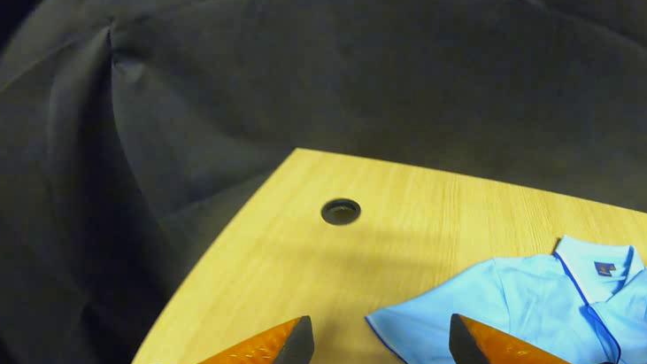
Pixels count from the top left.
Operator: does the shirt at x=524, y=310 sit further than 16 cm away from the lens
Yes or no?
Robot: yes
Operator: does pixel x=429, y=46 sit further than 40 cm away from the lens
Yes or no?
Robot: no
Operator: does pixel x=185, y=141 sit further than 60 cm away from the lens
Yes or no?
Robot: no
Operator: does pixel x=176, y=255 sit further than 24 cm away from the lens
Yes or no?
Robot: yes
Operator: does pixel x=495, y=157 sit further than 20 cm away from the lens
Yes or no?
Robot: yes
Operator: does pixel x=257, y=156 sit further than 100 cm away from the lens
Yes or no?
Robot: no
